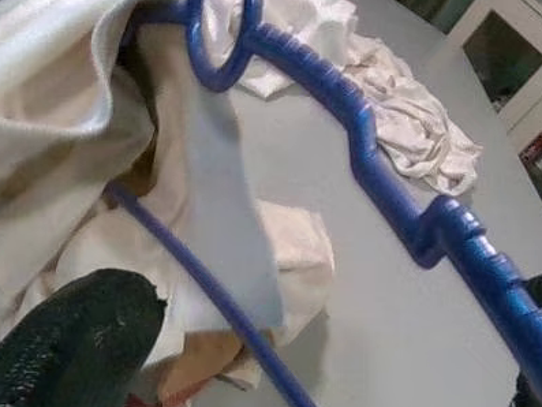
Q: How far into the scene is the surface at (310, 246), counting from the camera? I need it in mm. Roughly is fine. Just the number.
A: 334
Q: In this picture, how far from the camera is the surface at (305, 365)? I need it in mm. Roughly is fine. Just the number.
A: 364
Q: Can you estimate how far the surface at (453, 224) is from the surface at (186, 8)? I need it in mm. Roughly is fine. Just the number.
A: 116
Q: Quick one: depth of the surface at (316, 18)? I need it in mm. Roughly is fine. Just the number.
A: 686
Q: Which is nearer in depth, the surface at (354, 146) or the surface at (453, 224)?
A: surface at (453, 224)
